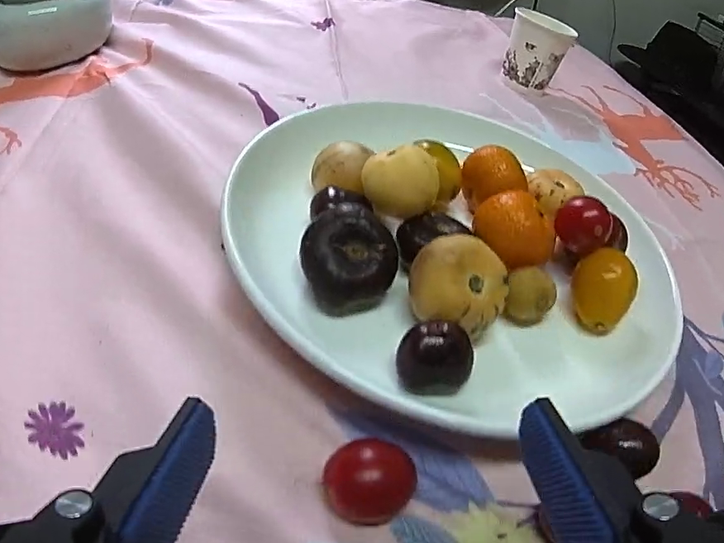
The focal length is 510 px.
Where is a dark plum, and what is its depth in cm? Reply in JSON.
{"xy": [434, 355], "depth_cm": 19.6}
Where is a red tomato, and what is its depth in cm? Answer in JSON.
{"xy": [370, 479], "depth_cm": 15.8}
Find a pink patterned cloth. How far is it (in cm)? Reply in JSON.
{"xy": [35, 259], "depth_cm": 22.5}
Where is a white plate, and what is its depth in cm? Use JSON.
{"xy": [275, 275], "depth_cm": 23.4}
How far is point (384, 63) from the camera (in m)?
0.49
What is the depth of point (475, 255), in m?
0.22
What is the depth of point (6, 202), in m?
0.25
